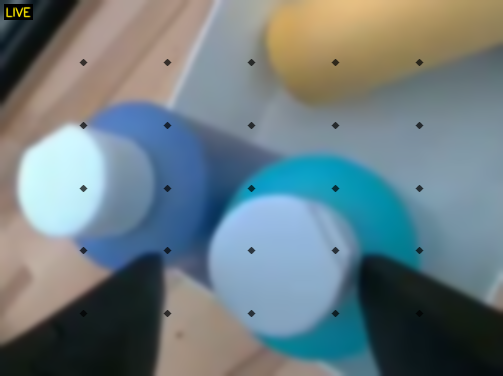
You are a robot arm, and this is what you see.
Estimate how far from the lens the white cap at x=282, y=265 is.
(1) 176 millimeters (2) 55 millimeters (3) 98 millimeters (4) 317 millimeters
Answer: 3
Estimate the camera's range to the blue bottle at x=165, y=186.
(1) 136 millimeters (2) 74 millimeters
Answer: 1
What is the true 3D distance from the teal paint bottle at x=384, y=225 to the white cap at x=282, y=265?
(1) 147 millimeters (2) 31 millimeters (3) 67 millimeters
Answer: 2
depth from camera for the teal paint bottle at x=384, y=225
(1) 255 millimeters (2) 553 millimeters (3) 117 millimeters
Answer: 3
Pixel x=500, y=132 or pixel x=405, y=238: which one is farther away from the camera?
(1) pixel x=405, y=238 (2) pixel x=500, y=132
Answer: 2
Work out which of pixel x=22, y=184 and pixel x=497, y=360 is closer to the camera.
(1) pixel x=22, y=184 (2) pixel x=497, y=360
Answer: 2
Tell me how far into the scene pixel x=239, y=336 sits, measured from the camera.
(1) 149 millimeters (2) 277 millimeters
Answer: 2
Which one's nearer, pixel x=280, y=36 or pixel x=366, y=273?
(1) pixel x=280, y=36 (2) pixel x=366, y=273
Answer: 2
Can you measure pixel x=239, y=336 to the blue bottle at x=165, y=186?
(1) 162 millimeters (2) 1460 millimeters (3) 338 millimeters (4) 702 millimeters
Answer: 1
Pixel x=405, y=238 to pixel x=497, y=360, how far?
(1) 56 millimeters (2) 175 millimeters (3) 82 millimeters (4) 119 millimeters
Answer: 1
